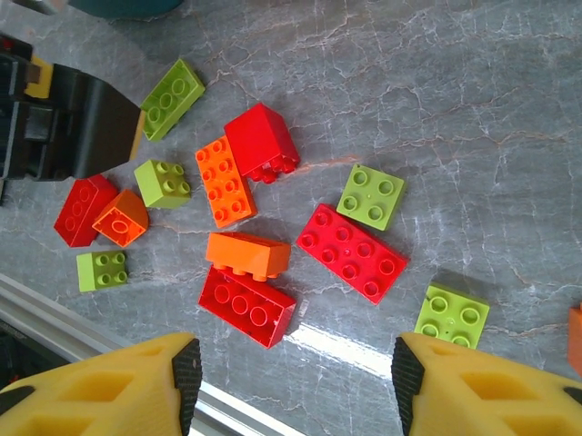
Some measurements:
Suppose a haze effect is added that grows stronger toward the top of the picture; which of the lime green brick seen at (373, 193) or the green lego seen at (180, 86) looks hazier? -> The green lego.
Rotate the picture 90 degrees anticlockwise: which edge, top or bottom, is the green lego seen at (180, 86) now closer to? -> Bottom.
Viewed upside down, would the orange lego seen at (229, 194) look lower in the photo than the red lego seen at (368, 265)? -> Yes.
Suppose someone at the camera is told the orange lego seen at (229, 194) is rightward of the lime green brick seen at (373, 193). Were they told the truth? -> No.
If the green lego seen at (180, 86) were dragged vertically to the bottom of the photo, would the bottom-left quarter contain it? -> Yes.
